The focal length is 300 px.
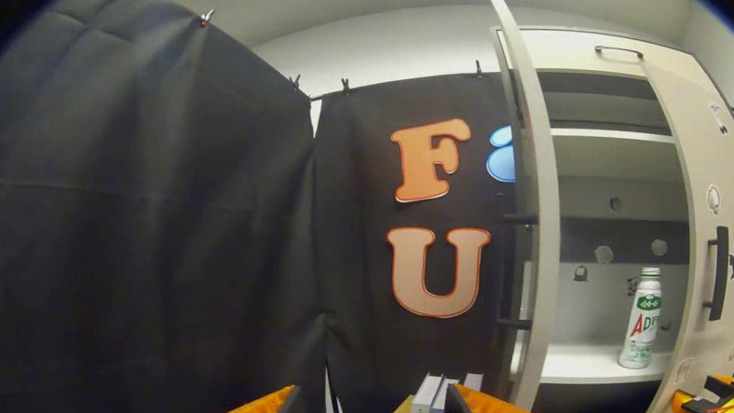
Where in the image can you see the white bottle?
[643, 319]

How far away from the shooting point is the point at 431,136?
1034mm

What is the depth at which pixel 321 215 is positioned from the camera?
1.094m

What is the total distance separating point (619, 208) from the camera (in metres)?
0.543

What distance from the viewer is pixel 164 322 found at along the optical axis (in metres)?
0.463

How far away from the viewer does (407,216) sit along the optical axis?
3.306 feet

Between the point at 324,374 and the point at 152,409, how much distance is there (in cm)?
69.8

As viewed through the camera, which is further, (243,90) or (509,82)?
(243,90)

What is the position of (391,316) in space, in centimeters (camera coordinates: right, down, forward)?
(8.5, 42.9, 96.2)

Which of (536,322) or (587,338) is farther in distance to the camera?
(587,338)

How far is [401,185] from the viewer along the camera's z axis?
104.1cm

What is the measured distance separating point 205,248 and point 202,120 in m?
0.360

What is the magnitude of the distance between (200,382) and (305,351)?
44.0 centimetres

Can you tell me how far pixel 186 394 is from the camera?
1.446 feet

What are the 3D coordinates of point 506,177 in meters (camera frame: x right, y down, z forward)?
(0.437, -0.116, 0.870)

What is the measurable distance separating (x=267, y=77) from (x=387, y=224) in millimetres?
745

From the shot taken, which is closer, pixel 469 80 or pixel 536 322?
pixel 536 322

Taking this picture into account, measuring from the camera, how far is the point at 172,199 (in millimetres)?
545
